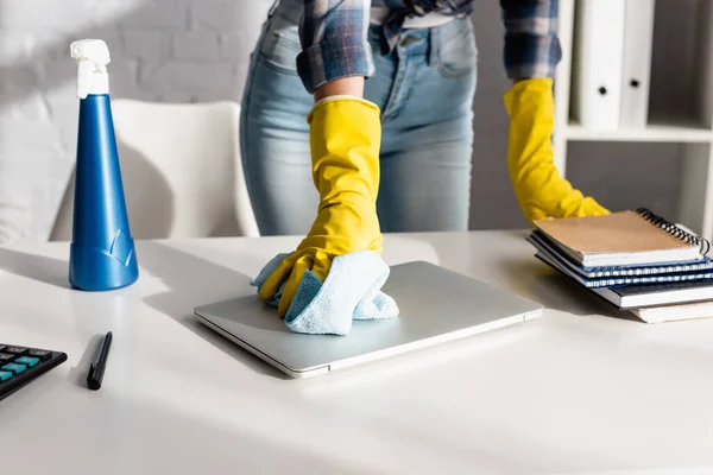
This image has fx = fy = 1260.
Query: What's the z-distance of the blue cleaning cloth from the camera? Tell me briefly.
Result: Maybe 1.28 m.
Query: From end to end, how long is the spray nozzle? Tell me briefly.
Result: Roughly 0.06 m at its longest.
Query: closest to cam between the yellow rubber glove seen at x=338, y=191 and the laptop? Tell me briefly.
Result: Looks like the laptop.
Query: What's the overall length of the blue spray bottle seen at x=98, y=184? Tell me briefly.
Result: It measures roughly 0.28 m.
